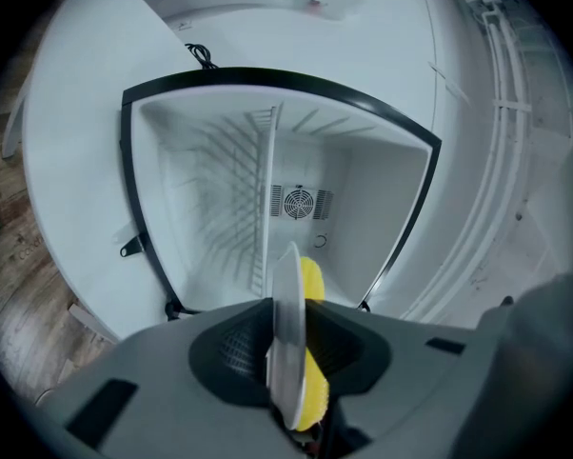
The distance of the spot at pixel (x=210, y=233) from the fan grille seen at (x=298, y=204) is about 26.5cm.
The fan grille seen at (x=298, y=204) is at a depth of 38.0cm.
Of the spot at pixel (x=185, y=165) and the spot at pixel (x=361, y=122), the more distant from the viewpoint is the spot at pixel (x=185, y=165).
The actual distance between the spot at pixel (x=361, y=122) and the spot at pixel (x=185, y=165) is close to 30.1cm.
